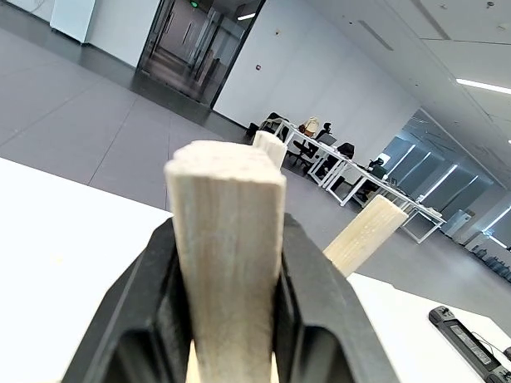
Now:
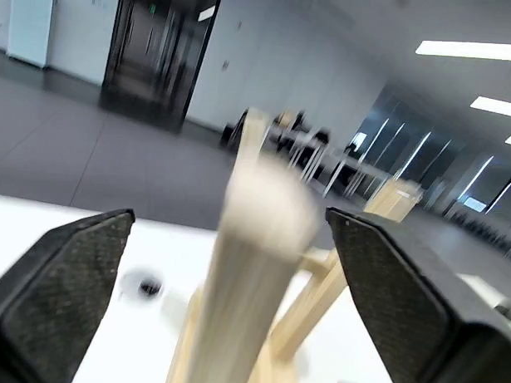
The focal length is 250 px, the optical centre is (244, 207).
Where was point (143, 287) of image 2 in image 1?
hidden
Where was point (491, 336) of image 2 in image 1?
on the gripper
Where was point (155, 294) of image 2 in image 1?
hidden
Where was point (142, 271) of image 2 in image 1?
hidden
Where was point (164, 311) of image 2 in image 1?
hidden
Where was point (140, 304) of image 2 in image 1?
hidden
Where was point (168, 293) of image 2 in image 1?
hidden
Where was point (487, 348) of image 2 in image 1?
on the gripper
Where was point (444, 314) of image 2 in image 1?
on the gripper
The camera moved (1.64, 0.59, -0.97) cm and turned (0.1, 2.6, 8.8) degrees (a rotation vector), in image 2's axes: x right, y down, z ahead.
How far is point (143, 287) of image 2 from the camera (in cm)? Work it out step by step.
Same point in image 1: hidden, so can't triangulate
Estimated depth ~ 33.8 cm
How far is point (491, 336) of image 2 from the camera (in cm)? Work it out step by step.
Same point in image 1: it moves with the camera, so can't triangulate
Estimated depth ~ 4.9 cm
